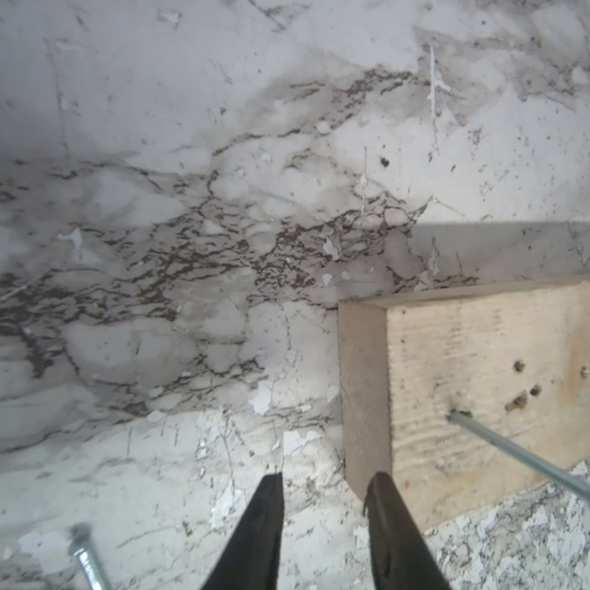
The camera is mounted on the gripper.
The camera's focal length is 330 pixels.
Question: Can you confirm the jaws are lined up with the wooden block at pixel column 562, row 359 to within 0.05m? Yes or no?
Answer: no

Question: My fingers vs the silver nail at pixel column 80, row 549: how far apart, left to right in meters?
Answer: 0.083 to the left

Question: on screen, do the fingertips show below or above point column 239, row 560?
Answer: above

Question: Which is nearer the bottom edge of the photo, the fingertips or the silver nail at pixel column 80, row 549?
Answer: the silver nail at pixel column 80, row 549

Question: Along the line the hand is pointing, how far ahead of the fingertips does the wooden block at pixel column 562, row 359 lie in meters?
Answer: 0.054

